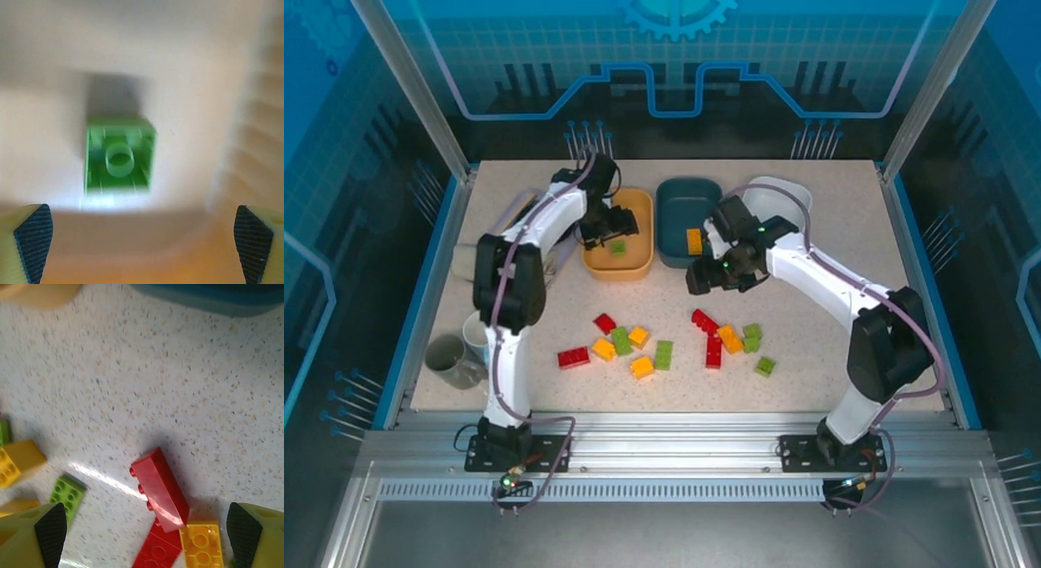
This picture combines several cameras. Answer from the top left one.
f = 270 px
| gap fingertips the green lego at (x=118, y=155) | 42 mm. |
